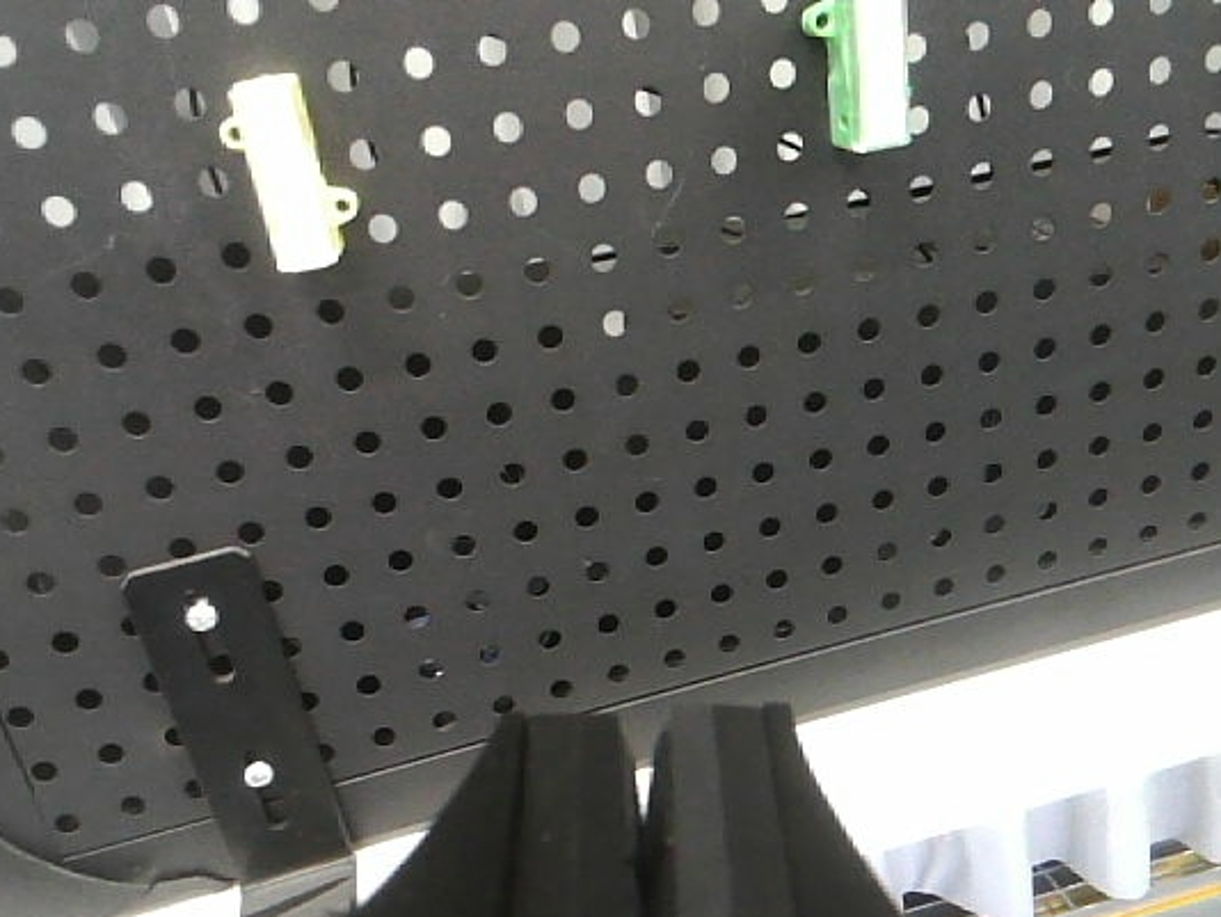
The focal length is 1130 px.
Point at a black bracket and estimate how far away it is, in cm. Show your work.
Location: (202, 616)
Edge pixels: (197, 770), (313, 735)
Size in the image = √((313 − 197)² + (770 − 735)²) = 121 px
Real size ≈ 2.9 cm
Depth = focal length × real size ÷ size in the image = 1130 × 2.9 ÷ 121 = 27.1 cm
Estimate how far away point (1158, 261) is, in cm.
30.4
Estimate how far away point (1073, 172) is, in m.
0.29
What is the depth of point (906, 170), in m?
0.28
